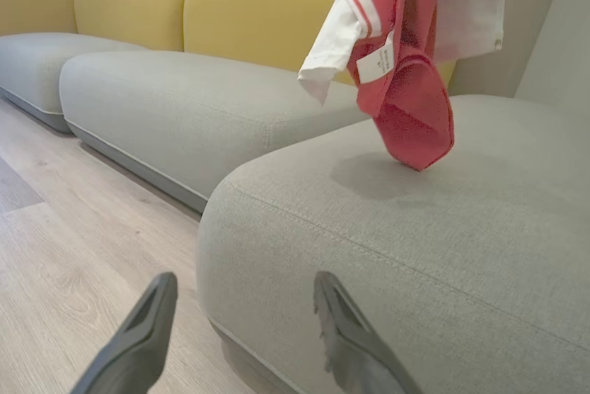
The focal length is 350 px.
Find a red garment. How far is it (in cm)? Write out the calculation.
Location: (402, 98)
Endpoints: (357, 86), (439, 75)
Size in the image = √((439 − 357)² + (86 − 75)²) = 83 px
Actual size ≈ 7.4 cm
Distance from the camera = focal length × actual size / size in the image = 350 × 7.4 / 83 = 31.2 cm
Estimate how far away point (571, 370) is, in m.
0.251
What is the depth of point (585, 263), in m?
0.290
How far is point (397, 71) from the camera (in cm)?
32.2
